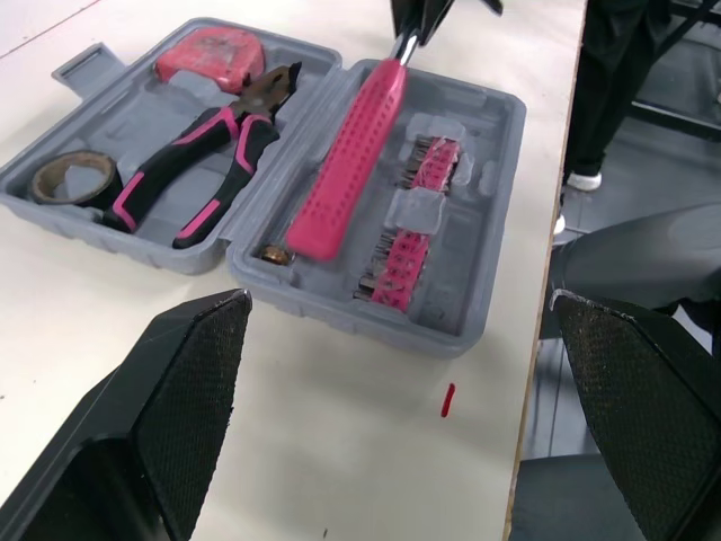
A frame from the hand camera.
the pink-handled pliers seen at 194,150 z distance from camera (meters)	0.246
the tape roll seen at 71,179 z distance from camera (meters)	0.229
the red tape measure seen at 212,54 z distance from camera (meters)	0.294
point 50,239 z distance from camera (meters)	0.215
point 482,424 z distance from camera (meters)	0.187
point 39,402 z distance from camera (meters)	0.173
